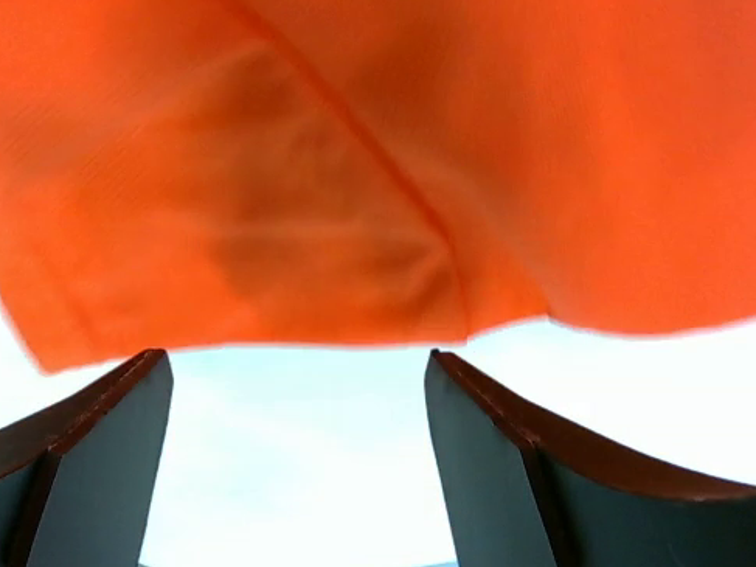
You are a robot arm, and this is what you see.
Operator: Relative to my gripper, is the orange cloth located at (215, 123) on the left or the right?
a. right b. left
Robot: b. left
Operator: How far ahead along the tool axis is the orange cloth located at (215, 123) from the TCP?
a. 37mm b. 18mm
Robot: a. 37mm
